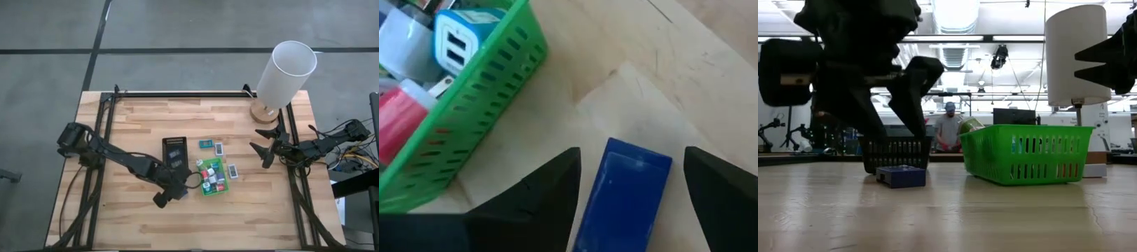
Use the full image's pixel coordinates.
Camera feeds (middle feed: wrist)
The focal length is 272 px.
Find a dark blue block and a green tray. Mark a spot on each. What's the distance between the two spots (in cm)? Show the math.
Dark blue block: pixel (624, 198), depth ≈ 13.2 cm
Green tray: pixel (483, 82), depth ≈ 13.5 cm
Gap in the image plane ≈ 9.1 cm
Depth gap = 13.5 − 13.2 = 0.3 cm
Distance = √(gap in the image plane² + depth gap²) = √(9.1² + 0.3²) = 9.1 cm
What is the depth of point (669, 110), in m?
0.152
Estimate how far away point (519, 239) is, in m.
0.052
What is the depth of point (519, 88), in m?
0.172
